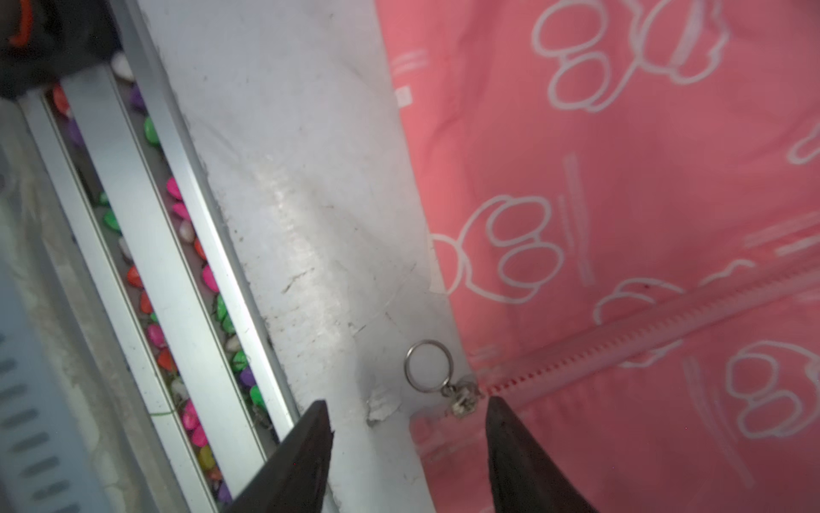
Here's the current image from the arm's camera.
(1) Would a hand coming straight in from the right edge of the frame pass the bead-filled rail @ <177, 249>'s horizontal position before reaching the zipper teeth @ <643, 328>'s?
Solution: No
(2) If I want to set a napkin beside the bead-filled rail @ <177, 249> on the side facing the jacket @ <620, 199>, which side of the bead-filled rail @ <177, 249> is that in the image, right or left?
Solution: Right
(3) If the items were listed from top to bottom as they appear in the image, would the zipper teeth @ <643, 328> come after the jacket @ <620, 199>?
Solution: Yes
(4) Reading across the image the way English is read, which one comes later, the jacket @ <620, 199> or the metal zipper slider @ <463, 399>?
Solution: The jacket
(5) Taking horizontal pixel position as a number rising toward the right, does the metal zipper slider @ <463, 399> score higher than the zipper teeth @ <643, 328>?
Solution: No
